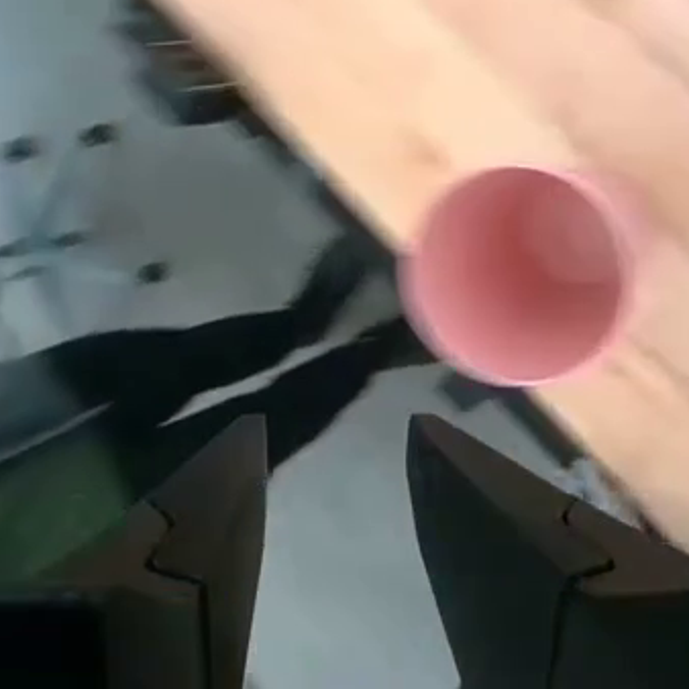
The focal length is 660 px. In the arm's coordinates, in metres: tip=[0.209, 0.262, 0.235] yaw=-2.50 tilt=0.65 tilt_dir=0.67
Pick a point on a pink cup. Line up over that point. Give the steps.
Pink cup: at (516, 278)
Where the gripper would land: (640, 212)
Offset right in the image ≈ -0.041 m
Offset up in the image ≈ -0.032 m
Image right, in the arm's axes = (cos(yaw), sin(yaw)) = (cos(-2.50), sin(-2.50)) = (-0.801, -0.598)
Image up, in the arm's axes = (-sin(yaw), cos(yaw)) = (0.598, -0.801)
Move = offset right * image right + offset up * image up = -0.041 * (-0.801, -0.598) + (-0.032) * (0.598, -0.801) = (0.014, 0.050) m
Target = tip + move = (0.209, 0.262) + (0.014, 0.050) = (0.223, 0.312) m
Distance to move = sqrt(0.014^2 + 0.050^2) = 0.052 m
Lined up before moving (within 0.02 m)? 0.052 >= 0.02, so no
